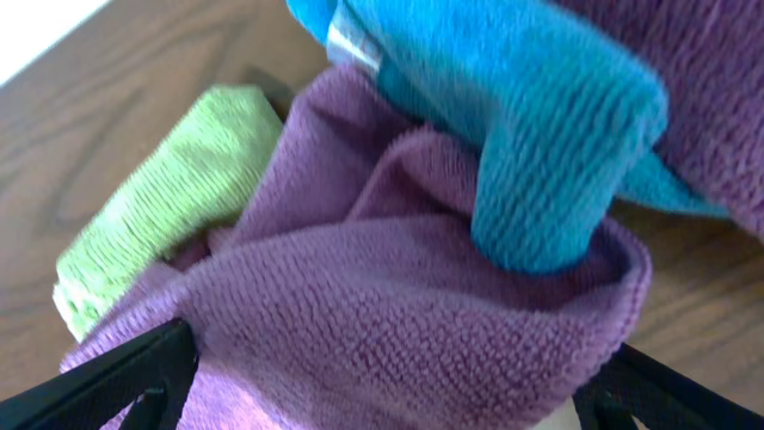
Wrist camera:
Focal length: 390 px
To point right at the purple cloth at pixel (x=696, y=37), I need to shift 71 mm right and 71 mm up.
In the gripper's forward direction, the gap from the tips to the purple cloth at pixel (x=696, y=37) measures 23 mm.
